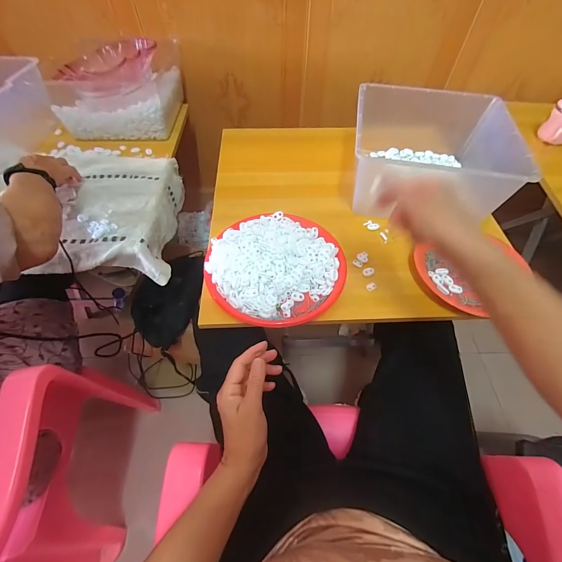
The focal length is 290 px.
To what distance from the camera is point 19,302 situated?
0.573m

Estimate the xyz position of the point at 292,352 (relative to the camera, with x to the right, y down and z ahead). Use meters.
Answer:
(0.040, 0.239, 0.957)

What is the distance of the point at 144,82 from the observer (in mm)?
696

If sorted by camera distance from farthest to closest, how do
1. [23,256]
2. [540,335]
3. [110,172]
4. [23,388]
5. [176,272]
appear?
[176,272] > [110,172] > [23,388] > [23,256] > [540,335]

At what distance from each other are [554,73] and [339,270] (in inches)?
37.94

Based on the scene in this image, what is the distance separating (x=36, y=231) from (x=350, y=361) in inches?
32.83

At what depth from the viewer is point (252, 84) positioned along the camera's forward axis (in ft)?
2.799

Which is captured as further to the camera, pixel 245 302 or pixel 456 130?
pixel 456 130

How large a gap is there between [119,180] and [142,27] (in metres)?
0.419

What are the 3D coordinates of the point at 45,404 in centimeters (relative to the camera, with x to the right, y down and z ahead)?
(-34.4, 18.0, 42.0)

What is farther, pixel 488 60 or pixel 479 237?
pixel 488 60

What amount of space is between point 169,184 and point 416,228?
0.558m

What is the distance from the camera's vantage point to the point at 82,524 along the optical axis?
57.3 cm

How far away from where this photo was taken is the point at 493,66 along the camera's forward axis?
830mm

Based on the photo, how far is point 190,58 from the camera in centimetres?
78.1

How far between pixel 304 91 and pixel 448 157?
1.562 feet

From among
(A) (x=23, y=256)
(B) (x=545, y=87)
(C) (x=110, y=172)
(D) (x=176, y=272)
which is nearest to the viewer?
(A) (x=23, y=256)

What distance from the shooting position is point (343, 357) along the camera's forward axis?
936 millimetres

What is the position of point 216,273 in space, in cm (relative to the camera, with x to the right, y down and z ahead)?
(-10.7, -1.2, 47.3)

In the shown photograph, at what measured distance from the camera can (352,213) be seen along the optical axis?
60.7cm

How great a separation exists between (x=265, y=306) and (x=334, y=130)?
0.546 m

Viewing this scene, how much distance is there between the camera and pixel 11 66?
0.638 metres
